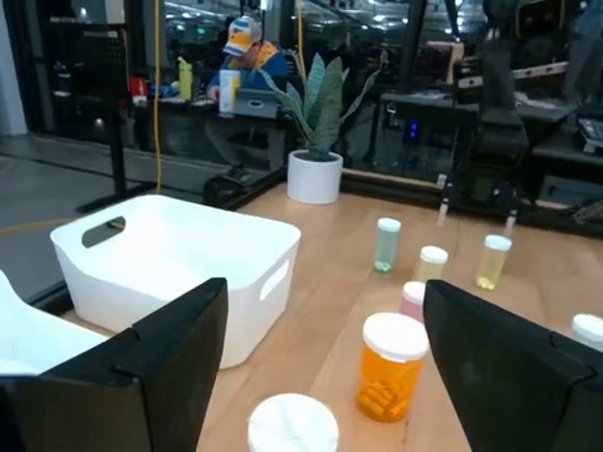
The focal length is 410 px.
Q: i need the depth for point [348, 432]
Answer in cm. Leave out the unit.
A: 27.5
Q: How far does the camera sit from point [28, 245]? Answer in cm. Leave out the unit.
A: 225.5
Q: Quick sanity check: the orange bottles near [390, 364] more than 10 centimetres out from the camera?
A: Yes.
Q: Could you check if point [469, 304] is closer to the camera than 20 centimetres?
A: Yes.
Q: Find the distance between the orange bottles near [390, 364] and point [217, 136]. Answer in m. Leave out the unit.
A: 2.769
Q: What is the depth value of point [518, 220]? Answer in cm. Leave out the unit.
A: 67.8
